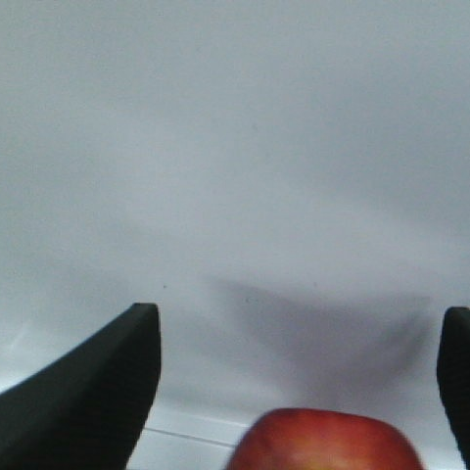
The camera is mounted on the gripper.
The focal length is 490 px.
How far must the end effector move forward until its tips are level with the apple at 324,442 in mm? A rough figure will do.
12mm
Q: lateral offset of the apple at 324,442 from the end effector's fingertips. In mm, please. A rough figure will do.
Right: 7mm
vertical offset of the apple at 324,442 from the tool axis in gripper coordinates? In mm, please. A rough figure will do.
Down: 46mm
